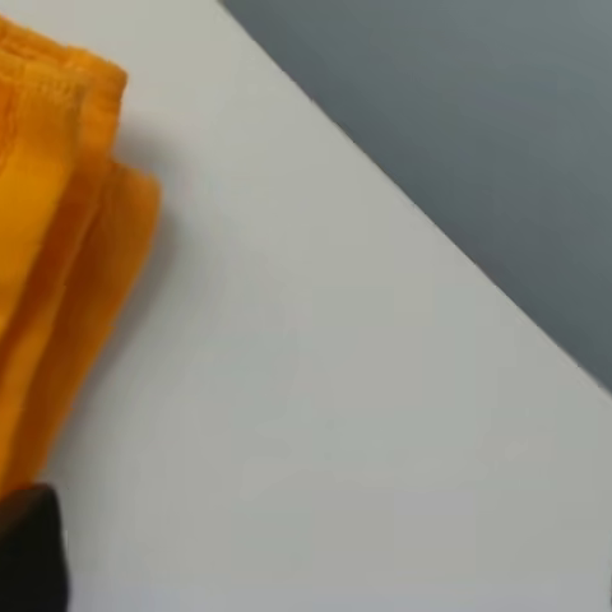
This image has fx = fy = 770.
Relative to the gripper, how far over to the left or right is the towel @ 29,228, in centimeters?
left: 6.9
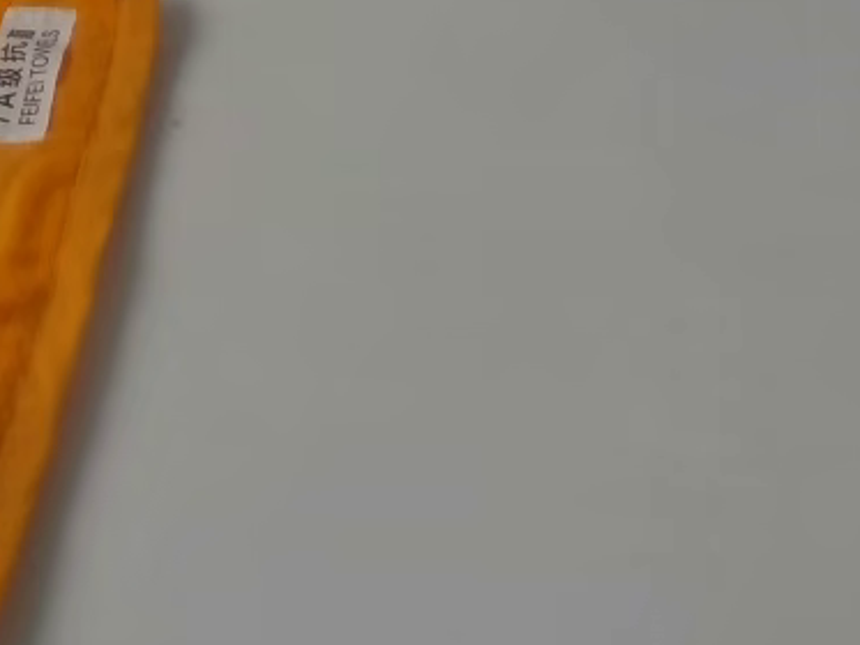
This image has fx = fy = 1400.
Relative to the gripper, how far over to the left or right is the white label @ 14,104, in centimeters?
left: 11.1
